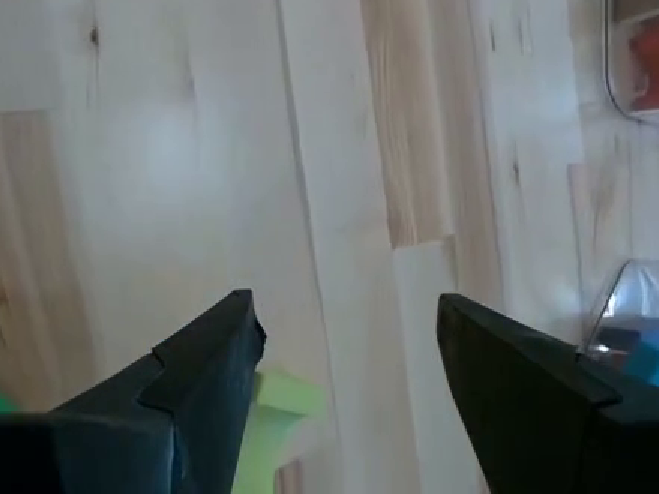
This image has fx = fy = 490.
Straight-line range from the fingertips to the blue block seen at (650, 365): 10.7 in.
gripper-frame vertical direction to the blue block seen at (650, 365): Down.
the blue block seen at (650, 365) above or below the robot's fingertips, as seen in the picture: Below.
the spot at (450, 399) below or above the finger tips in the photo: Below.
